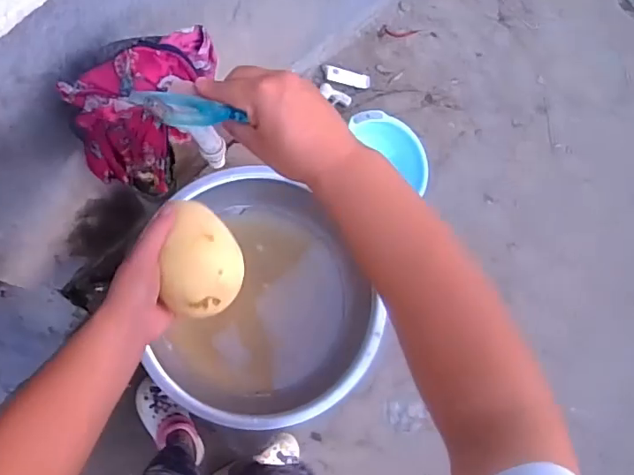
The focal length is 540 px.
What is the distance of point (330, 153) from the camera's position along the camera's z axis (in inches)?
14.74

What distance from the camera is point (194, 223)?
483 millimetres

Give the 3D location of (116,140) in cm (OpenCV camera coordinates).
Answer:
(-19.3, -9.7, 49.9)

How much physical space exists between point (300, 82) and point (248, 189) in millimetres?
500

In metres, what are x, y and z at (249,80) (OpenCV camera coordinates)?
(-0.045, -0.114, 0.381)

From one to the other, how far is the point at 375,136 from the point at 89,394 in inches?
43.53

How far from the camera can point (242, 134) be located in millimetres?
401

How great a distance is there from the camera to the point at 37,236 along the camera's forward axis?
2.495 ft

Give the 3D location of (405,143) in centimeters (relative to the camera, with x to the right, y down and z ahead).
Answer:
(23.7, -24.0, 138.5)

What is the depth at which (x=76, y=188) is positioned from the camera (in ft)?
2.42

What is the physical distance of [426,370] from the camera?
0.33 metres

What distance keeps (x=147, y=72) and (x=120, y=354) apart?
237mm

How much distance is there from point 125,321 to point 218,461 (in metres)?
0.98

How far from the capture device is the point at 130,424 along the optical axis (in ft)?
3.96

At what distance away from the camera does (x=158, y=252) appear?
465 millimetres

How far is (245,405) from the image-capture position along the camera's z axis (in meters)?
0.86
